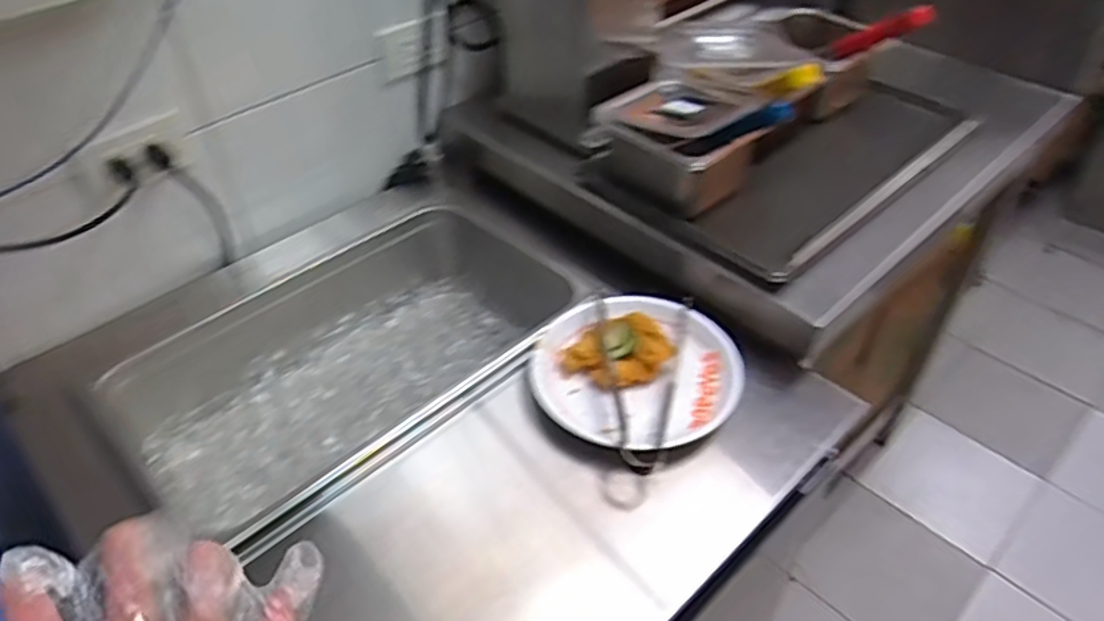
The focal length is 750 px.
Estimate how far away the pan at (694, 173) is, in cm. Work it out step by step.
Opposite edges: (598, 107), (740, 186)
Real size ≈ 20.0 cm
Apparent size = √((740 − 598)² + (186 − 107)²) = 162 px
Depth = focal length × real size / apparent size = 750 × 20.0 / 162 = 92.6 cm
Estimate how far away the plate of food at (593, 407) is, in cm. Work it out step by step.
Opposite edges: (528, 373), (745, 373)
Real size ≈ 23.7 cm
Apparent size = 745 − 528 = 217 px
Depth = focal length × real size / apparent size = 750 × 23.7 / 217 = 81.9 cm
